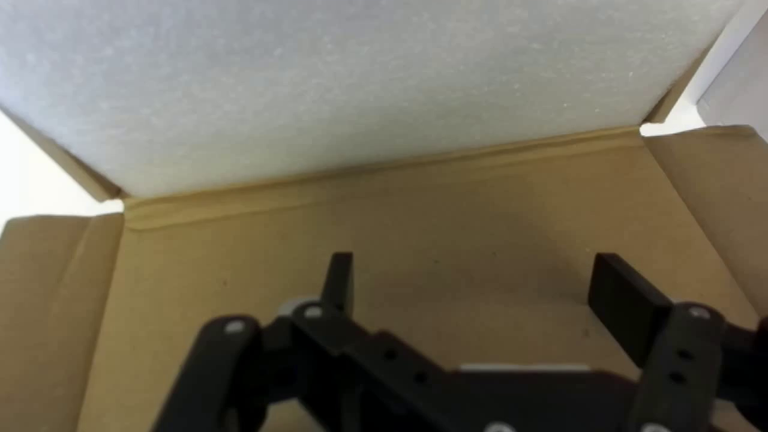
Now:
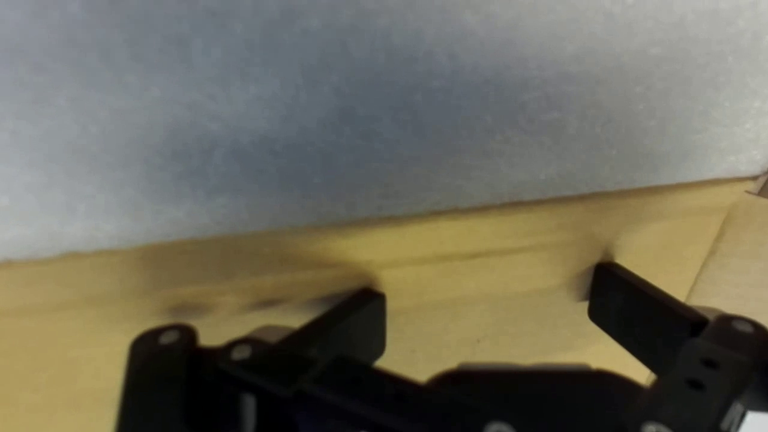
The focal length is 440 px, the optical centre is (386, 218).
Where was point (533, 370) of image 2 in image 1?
on the gripper
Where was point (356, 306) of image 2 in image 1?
on the gripper
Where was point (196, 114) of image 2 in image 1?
[288, 110]
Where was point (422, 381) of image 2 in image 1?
on the gripper
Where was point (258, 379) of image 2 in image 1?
on the gripper
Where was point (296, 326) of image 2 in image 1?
on the gripper
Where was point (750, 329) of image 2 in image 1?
on the gripper
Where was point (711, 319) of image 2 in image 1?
on the gripper
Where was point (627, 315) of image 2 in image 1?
on the gripper
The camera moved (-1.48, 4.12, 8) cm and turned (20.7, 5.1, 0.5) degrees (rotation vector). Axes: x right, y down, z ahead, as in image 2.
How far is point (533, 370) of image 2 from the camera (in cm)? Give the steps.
In image 1: it moves with the camera, so can't triangulate
Estimated depth ≈ 9.6 cm
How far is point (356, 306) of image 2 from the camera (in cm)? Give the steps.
In image 1: it moves with the camera, so can't triangulate
Estimated depth ≈ 11.9 cm
